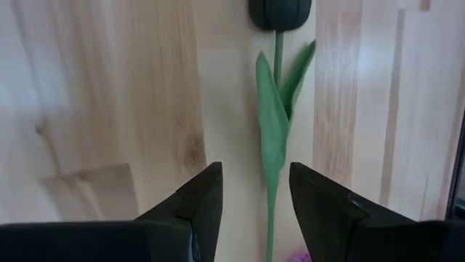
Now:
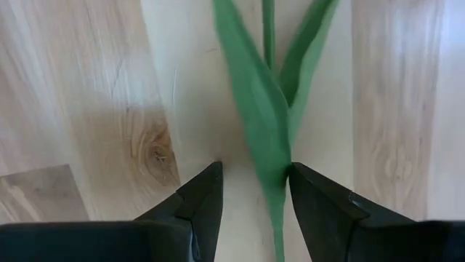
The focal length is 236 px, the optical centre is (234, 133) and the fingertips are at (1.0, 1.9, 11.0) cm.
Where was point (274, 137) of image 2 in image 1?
[277, 143]
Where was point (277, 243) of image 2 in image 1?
[268, 217]
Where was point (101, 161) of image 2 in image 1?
[153, 161]
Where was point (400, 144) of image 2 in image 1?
[338, 150]
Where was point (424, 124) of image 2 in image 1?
[350, 135]
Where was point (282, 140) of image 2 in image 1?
[282, 146]
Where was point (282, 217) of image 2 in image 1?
[275, 196]
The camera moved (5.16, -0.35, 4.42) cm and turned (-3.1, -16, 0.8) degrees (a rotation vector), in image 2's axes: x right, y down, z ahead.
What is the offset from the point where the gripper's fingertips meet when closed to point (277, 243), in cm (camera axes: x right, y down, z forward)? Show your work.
In image 1: (268, 217)
Lens distortion: small
With the camera's turn undone = (268, 217) rotated by (3.1, 16, -0.8) degrees = (340, 208)
Disparity in x = 340 - 277 = 63 px
Pixels from centre = 340 - 234 = 106 px
Depth = (focal length * move right - pixels from centre * move ahead) / disparity = (236 * 5.16 - 106 * 4.42) / 63 = (1217.76 - 468.52) / 63 = 749.24 / 63 = 11.9 cm
Right of the camera = (x - centre x) * depth / focal length = (277 - 234) * 11.9 / 236 = 2.2 cm
Down from the camera = (y - centre y) * depth / focal length = (243 - 133) * 11.9 / 236 = 5.5 cm
From the fingertips = (right, down, depth) - fingertips = (2.2, 5.5, 11.9) - (1.0, 1.9, 11.0) = (1.2, 3.6, 0.9) cm
Is that point where the fingertips would close? no
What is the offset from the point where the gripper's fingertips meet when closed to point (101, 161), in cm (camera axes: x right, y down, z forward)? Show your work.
In image 1: (153, 161)
Lens distortion: small
With the camera's turn undone = (153, 161) rotated by (3.1, 16, -0.8) degrees = (222, 148)
Disparity in x = 222 - 101 = 121 px
Pixels from centre = 222 - 234 = -12 px
Depth = (focal length * move right - pixels from centre * move ahead) / disparity = (236 * 5.16 - (-12) * 4.42) / 121 = (1217.76 - (-53.04)) / 121 = 1270.8 / 121 = 10.5 cm
Right of the camera = (x - centre x) * depth / focal length = (101 - 234) * 10.5 / 236 = -5.9 cm
Down from the camera = (y - centre y) * depth / focal length = (161 - 133) * 10.5 / 236 = 1.2 cm
From the fingertips = (right, down, depth) - fingertips = (-5.9, 1.2, 10.5) - (1.0, 1.9, 11.0) = (-6.9, -0.7, -0.5) cm
Is that point where the fingertips would close? no
